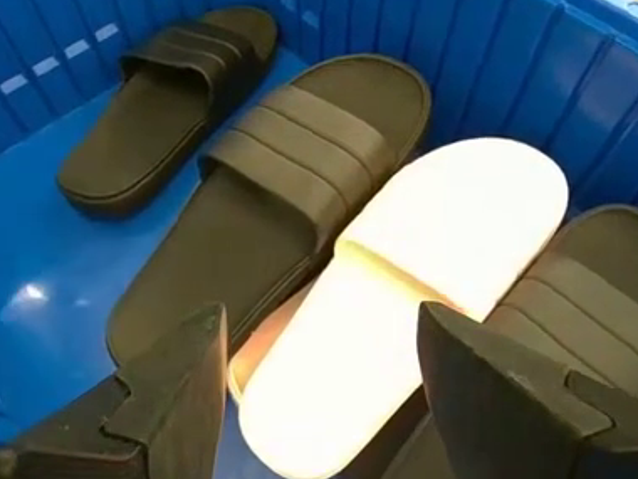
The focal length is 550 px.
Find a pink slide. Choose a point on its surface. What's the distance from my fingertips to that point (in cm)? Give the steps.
Where the fingertips would meet: pixel (335, 324), depth ≈ 10.9 cm
Pink slide: pixel (422, 268), depth ≈ 31.2 cm
Forward = object depth − fingertip depth = 31.2 − 10.9 = 20.3 cm
Right of the fingertips ≈ 6.9 cm
Down from the fingertips ≈ 0.2 cm
Total distance = √(forward² + right² + down²) = √(20.3² + 6.9² + 0.2²) = 21.4 cm
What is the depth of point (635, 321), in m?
0.273
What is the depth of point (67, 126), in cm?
50.8
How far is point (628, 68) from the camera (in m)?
0.290
